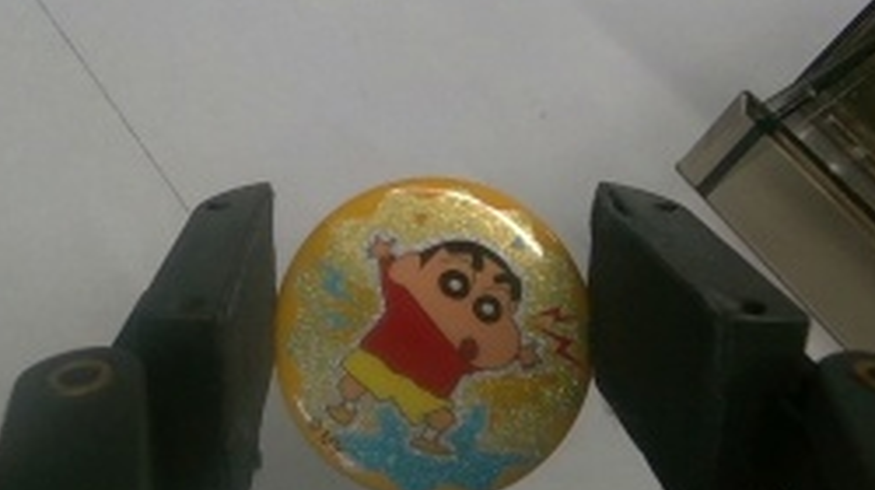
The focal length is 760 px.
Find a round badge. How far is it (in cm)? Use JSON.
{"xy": [432, 323], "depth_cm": 8.3}
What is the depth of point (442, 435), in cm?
8.2
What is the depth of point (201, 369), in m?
0.07
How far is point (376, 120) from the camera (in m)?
0.19
